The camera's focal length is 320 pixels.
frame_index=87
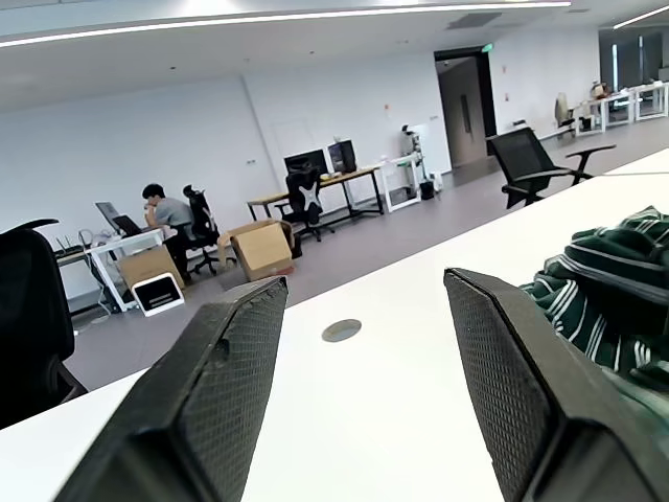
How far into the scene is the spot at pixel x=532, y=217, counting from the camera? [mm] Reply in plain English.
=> In camera coordinates, the spot at pixel x=532, y=217 has a depth of 691 millimeters.
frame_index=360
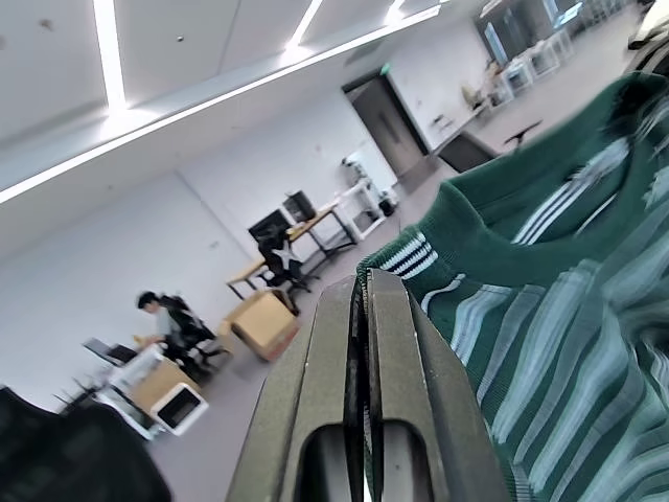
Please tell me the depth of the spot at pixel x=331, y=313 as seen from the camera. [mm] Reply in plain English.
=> Relative to the camera, the spot at pixel x=331, y=313 sits at a depth of 76 millimeters.
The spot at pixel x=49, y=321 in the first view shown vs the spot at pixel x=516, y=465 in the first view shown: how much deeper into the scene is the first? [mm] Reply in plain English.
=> The distance from the camera to the spot at pixel x=49, y=321 in the first view shown minus the distance to the spot at pixel x=516, y=465 in the first view shown comes out to 751 millimeters.
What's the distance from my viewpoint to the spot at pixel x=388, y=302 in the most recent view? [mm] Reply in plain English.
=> Seen from the camera, the spot at pixel x=388, y=302 in the most recent view lies at a depth of 76 millimeters.
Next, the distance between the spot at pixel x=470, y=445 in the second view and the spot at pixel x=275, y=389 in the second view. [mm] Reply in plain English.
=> In the real scene, the spot at pixel x=470, y=445 in the second view and the spot at pixel x=275, y=389 in the second view are separated by 36 millimeters, point to point.
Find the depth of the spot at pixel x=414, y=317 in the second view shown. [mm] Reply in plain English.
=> The spot at pixel x=414, y=317 in the second view shown sits 72 millimeters from the camera.
